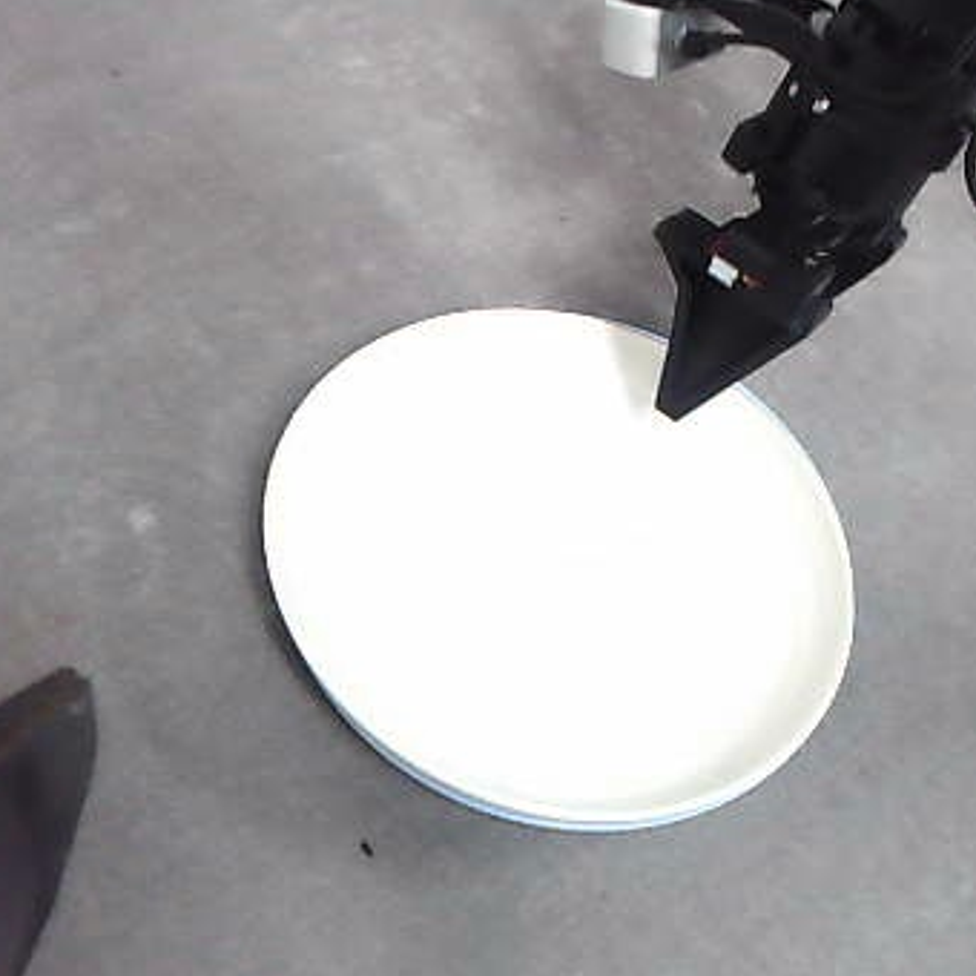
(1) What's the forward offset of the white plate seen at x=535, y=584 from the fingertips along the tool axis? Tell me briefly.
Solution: The axial distance from the jaws to the white plate seen at x=535, y=584 is 29.4 centimeters.
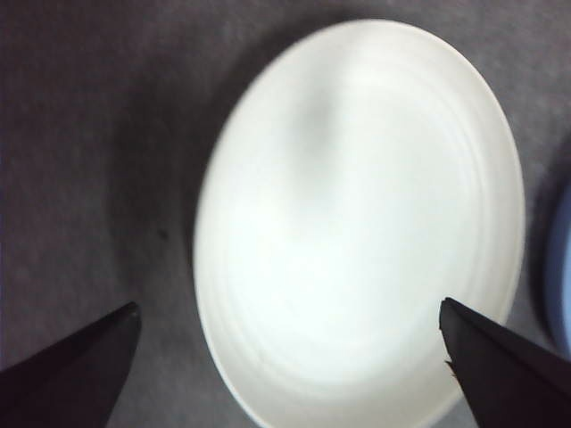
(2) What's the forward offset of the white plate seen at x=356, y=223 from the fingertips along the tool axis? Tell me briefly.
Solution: The axial distance from the jaws to the white plate seen at x=356, y=223 is 9.7 centimeters.
